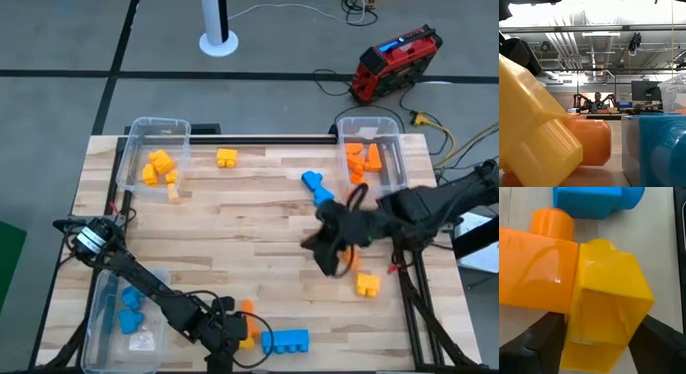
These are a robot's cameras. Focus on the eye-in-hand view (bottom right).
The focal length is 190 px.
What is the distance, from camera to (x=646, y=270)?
5.56 inches

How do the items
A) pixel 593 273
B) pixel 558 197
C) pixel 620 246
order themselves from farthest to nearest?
pixel 620 246 > pixel 558 197 > pixel 593 273

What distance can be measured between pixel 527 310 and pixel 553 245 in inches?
1.95

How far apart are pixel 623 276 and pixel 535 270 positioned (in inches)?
1.60

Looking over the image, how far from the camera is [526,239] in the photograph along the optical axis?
8.7cm

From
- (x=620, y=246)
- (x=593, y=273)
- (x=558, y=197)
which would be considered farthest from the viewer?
(x=620, y=246)

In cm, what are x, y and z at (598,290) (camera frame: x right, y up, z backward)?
(0.2, -0.4, -7.0)

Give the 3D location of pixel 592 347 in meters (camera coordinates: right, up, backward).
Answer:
(0.000, -0.032, -0.090)

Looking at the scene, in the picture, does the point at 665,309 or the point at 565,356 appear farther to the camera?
the point at 665,309

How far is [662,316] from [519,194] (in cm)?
13.4

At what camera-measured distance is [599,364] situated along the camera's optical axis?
3.86 inches

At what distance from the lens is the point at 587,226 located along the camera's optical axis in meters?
0.132

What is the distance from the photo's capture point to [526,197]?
0.408 ft

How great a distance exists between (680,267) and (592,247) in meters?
0.089

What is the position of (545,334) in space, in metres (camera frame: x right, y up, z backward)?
(-0.018, -0.020, -0.068)

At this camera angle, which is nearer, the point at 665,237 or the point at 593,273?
the point at 593,273

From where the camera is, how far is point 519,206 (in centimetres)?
12.2

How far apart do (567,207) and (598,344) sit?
8.2 centimetres

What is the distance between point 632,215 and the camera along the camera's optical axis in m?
0.144

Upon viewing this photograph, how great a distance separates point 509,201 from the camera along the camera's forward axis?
12.1 cm

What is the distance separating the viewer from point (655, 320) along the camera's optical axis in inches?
3.39

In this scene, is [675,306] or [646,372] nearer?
[646,372]

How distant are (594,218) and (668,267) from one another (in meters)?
0.067
